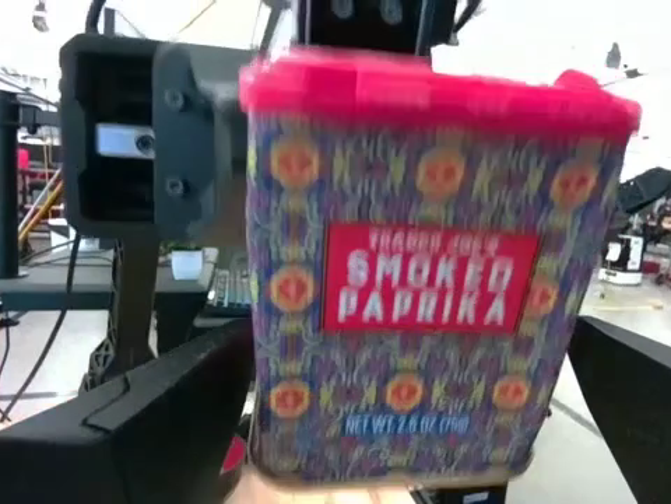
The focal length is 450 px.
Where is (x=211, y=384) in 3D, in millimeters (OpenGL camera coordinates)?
(-23, -25, -87)

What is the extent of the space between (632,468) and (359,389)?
0.054 metres

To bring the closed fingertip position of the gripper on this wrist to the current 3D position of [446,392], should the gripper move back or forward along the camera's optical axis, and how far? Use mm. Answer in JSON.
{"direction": "back", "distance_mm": 22}

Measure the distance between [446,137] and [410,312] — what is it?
0.101 ft

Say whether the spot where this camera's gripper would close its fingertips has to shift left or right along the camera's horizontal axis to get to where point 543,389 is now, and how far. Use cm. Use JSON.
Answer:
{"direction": "right", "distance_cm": 2.2}

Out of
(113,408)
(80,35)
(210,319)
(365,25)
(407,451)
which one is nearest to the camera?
(113,408)

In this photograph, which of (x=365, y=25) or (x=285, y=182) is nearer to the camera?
(x=285, y=182)

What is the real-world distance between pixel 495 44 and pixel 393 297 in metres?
4.218

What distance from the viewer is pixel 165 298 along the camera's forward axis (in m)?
1.062

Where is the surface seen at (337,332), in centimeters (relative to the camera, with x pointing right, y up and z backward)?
(0.1, -1.4, -8.0)

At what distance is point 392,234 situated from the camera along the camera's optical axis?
0.074 meters

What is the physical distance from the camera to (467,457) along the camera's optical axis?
0.092 m

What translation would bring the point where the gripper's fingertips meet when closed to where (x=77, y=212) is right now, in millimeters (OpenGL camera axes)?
(-98, 32, -38)

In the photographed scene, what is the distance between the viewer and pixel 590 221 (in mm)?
74

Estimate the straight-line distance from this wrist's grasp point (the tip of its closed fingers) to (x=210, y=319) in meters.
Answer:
1.077

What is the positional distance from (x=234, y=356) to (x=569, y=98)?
79 millimetres

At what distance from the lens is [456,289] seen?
79 millimetres

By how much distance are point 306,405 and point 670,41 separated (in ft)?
15.577

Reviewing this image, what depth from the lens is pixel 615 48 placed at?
362.3cm

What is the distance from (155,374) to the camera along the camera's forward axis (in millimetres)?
78

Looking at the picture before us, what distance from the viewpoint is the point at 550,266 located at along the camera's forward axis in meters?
0.078

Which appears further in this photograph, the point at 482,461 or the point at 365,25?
the point at 365,25

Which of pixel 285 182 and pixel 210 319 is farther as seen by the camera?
pixel 210 319

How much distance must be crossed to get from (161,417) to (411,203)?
0.167 ft

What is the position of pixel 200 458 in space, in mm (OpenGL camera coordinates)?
(-24, -37, -84)

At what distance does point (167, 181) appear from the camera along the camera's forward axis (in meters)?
0.132

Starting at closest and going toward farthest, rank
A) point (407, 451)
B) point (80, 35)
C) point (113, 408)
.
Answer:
point (113, 408)
point (407, 451)
point (80, 35)
